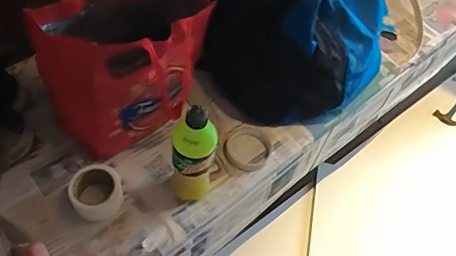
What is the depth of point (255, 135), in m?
0.80
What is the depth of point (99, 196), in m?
0.68
